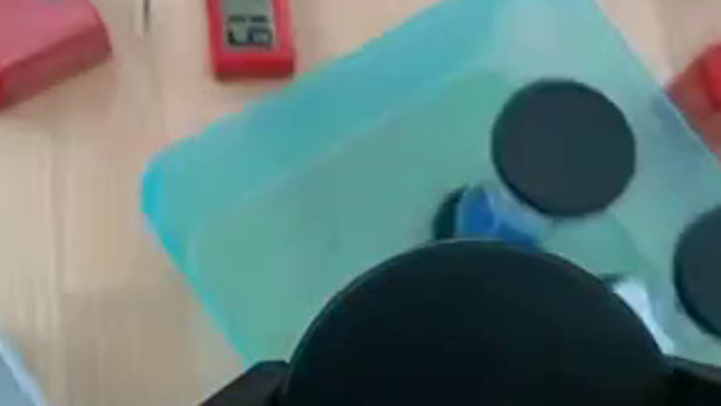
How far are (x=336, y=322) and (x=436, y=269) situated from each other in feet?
0.04

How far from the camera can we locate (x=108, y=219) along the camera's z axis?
329 mm

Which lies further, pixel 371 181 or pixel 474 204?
pixel 371 181

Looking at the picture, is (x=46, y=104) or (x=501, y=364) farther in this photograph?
(x=46, y=104)

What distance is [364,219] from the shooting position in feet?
1.13

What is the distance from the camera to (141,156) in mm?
340

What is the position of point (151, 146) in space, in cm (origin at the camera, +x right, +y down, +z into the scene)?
(-8.5, -2.3, 34.2)

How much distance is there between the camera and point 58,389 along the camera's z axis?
30.4cm

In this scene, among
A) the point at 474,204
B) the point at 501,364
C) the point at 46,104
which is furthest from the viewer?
the point at 46,104

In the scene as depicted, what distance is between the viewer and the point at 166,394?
1.013 ft

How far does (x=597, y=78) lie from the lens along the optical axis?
1.103 feet

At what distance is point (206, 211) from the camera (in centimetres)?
32.7

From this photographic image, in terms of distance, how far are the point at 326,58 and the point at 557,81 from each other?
0.438 ft

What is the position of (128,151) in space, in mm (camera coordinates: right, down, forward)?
(-94, -20, 339)

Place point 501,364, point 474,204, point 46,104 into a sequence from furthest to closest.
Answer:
point 46,104 > point 474,204 > point 501,364

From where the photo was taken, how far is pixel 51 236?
1.061 feet

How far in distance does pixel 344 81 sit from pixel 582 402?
22.8 cm

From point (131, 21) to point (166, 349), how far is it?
143 millimetres

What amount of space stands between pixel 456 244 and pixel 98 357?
247 mm

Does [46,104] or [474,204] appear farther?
[46,104]

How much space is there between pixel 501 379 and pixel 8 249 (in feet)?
0.90

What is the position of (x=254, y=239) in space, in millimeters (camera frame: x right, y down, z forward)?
(-43, 15, 334)

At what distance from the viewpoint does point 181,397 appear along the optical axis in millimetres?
309
